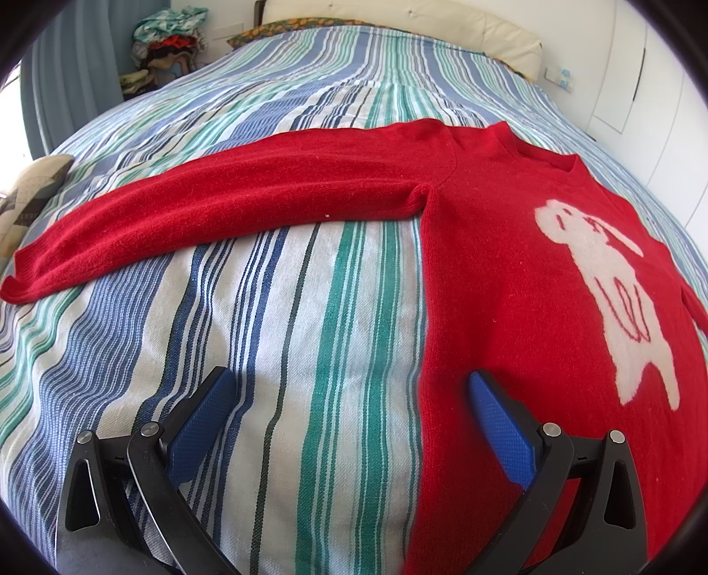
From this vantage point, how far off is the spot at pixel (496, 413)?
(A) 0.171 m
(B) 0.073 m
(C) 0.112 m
B

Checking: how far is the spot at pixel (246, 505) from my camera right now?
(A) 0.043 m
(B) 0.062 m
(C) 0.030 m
B

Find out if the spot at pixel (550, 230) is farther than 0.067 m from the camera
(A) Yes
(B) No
A

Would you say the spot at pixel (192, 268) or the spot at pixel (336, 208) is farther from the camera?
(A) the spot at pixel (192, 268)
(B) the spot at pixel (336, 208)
B

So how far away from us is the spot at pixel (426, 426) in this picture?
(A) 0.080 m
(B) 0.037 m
A

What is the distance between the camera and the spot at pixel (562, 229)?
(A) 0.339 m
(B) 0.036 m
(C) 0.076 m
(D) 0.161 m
D

